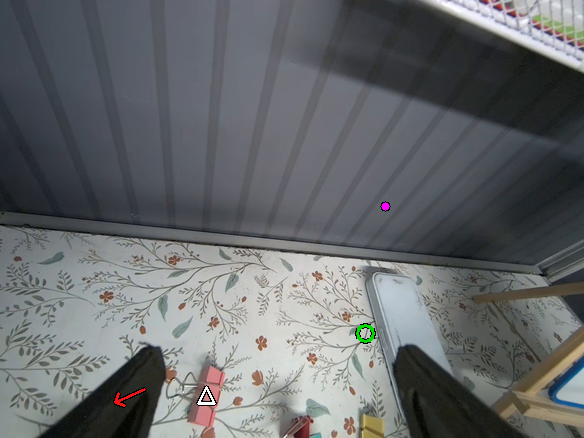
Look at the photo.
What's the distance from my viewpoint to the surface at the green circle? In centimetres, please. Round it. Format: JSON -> {"estimate_cm": 39}
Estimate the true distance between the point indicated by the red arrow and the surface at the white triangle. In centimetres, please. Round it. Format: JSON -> {"estimate_cm": 25}
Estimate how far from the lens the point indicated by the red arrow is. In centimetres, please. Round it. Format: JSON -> {"estimate_cm": 7}
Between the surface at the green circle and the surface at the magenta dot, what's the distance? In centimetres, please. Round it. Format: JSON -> {"estimate_cm": 20}
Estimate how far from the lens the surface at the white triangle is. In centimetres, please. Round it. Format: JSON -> {"estimate_cm": 27}
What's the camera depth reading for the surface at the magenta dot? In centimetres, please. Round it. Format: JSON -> {"estimate_cm": 45}
